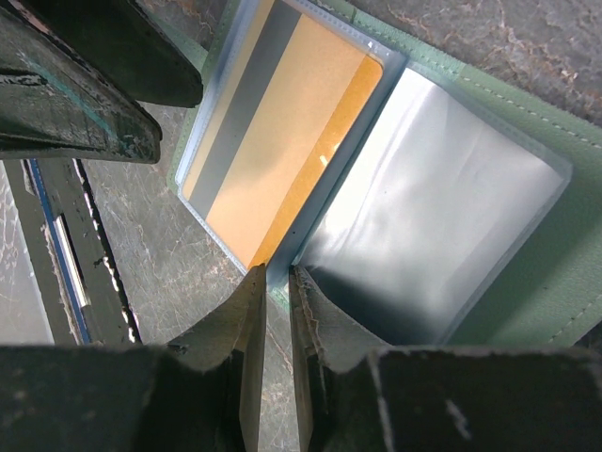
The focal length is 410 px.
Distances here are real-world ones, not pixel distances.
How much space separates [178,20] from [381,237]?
14.2 cm

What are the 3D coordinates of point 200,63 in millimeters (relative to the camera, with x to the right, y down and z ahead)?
(-45, -72, 178)

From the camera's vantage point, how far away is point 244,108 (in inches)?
5.76

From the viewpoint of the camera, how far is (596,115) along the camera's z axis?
0.317 ft

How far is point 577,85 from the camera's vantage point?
0.098 meters

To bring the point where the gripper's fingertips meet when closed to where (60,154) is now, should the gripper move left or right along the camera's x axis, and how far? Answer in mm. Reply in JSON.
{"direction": "left", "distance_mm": 65}

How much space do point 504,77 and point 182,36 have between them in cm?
14.1

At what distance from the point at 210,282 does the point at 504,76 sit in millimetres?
141

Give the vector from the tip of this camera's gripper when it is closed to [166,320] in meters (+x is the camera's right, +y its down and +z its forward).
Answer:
(-0.063, 0.034, 0.065)

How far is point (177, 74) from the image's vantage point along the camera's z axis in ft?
0.484

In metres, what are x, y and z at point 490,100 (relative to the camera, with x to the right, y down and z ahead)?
(0.049, -0.032, 0.106)

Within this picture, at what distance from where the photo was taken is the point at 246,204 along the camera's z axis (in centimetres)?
15.0

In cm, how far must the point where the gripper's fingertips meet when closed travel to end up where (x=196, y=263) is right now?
6.1

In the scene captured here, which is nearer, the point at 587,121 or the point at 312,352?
the point at 312,352

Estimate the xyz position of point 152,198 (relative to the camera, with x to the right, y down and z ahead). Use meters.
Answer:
(-0.079, -0.015, 0.212)

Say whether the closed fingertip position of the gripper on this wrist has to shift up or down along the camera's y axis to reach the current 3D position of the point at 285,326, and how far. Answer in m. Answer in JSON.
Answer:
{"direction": "down", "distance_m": 0.023}

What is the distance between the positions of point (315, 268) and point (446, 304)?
0.148 feet

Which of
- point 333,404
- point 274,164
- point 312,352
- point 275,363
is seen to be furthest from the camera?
point 275,363

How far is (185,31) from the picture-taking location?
7.20 inches

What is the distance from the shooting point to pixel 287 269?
5.92 inches

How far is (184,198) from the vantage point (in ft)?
0.562

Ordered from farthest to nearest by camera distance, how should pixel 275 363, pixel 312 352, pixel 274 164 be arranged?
pixel 275 363, pixel 274 164, pixel 312 352

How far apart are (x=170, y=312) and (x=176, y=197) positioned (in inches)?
2.42

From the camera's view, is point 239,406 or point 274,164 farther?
point 274,164

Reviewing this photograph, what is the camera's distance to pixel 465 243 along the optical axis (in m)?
0.110

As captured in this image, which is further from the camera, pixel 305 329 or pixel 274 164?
pixel 274 164

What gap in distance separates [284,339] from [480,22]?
0.126 meters
